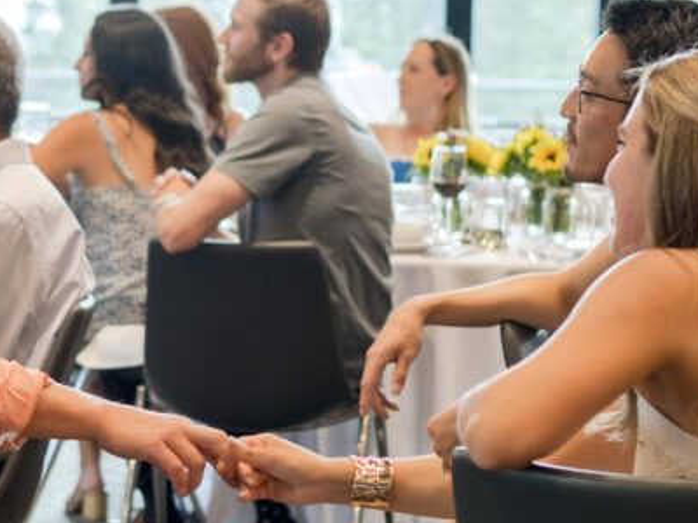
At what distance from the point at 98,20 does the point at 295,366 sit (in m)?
1.29

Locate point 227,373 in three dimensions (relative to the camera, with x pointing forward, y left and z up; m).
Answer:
(4.25, 0.26, -0.24)

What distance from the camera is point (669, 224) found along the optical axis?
80.3 inches

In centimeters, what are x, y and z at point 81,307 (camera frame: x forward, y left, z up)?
(309, 42, -7)

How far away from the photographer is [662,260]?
6.47 ft

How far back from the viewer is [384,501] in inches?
99.2

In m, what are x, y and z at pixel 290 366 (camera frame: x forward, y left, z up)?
(4.24, 0.13, -0.23)

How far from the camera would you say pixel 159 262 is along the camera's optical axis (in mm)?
4273

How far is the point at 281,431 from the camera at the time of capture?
443 centimetres

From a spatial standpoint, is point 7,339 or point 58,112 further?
point 58,112

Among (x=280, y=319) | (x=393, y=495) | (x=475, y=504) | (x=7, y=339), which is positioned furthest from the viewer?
(x=280, y=319)

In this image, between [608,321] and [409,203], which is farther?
[409,203]

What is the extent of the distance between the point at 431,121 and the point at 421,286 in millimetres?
2122

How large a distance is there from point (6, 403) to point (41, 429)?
0.08 meters

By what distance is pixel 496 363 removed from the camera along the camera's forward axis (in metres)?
4.70

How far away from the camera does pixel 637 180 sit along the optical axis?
2.14 m

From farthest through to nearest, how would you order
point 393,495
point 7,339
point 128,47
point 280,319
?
point 128,47 > point 280,319 > point 7,339 > point 393,495

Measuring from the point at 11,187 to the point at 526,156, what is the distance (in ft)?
8.38

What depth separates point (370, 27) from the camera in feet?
30.9

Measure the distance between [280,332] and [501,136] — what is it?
541cm

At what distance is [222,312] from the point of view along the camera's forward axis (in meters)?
4.23

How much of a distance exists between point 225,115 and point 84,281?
10.1 ft
